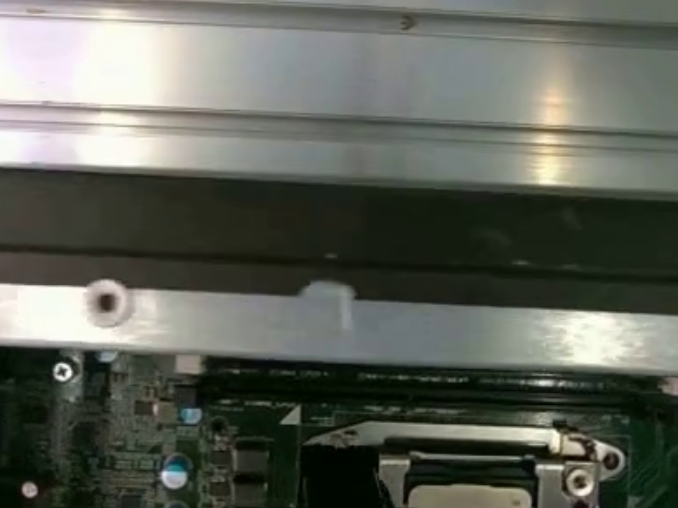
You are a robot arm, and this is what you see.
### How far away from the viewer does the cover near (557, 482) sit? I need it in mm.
approximately 224 mm

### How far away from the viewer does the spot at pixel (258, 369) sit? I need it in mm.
approximately 220 mm

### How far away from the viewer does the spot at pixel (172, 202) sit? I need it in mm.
approximately 70 mm

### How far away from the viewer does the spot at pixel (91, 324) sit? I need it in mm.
approximately 71 mm

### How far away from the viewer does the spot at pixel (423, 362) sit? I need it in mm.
approximately 74 mm

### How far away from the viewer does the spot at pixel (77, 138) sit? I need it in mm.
approximately 243 mm

